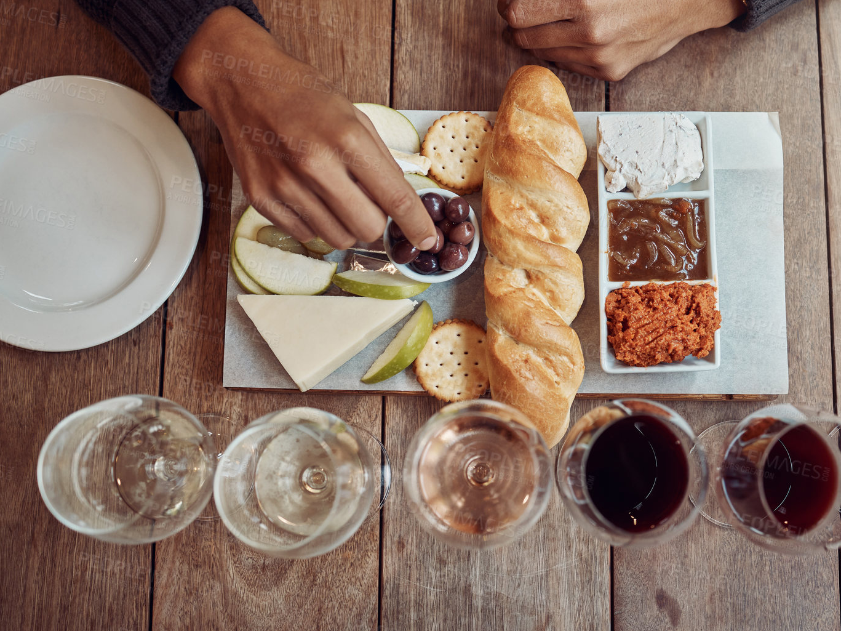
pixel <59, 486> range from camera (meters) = 0.435
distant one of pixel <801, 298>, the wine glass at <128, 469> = pixel <801, 298>
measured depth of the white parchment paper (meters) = 0.538
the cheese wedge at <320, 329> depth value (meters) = 0.524
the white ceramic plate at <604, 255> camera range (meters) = 0.511
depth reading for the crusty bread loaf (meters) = 0.497
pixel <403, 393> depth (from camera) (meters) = 0.536
